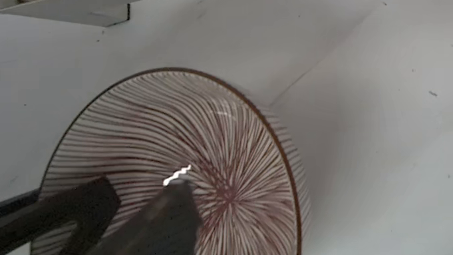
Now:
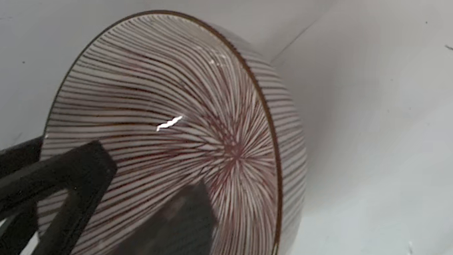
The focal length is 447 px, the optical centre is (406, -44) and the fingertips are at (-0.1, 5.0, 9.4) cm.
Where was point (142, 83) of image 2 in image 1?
[139, 132]
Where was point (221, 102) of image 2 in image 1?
[215, 148]
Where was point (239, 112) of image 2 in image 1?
[233, 157]
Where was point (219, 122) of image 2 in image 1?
[211, 167]
